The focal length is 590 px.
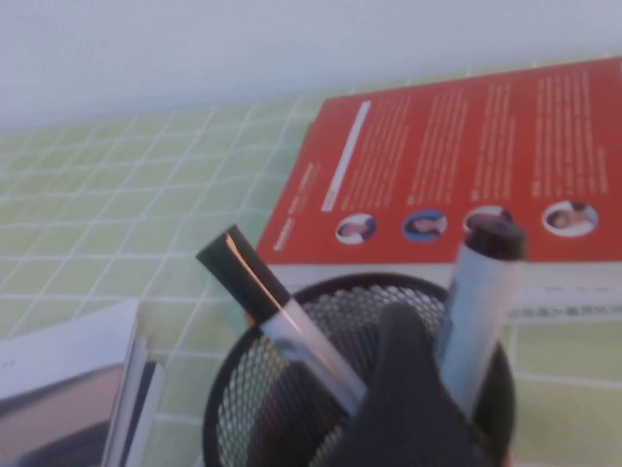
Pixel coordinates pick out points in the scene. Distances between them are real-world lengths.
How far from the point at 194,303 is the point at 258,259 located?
0.199m

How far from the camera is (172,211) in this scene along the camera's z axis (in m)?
0.468

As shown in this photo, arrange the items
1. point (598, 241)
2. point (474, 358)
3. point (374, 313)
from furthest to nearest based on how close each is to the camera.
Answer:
1. point (598, 241)
2. point (374, 313)
3. point (474, 358)

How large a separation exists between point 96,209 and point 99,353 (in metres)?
0.208

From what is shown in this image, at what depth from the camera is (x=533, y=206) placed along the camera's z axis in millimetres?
297

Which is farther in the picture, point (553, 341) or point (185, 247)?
point (185, 247)

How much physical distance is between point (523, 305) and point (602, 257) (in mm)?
42

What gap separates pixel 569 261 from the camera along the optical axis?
27.2cm

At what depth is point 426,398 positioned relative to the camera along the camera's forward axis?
0.074 meters

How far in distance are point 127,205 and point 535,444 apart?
37.1 cm

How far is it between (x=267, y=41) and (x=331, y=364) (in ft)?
1.336

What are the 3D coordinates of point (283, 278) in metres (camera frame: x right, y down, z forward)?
(-0.011, 0.022, 0.329)

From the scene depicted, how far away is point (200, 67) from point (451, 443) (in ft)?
1.821

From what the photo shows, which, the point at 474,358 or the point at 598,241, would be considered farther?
the point at 598,241

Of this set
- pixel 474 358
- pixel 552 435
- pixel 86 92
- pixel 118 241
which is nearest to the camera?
pixel 474 358

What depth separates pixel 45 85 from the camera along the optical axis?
64.7 centimetres

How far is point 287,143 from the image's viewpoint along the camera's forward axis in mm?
489

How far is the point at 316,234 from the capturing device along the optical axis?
1.108 feet

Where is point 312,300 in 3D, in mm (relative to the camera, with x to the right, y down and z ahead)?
(3, 22, 210)

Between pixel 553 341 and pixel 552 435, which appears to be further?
pixel 553 341

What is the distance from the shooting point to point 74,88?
637 millimetres

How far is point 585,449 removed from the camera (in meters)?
0.239

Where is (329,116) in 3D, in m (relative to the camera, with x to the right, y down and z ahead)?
(0.020, -0.092, 0.435)
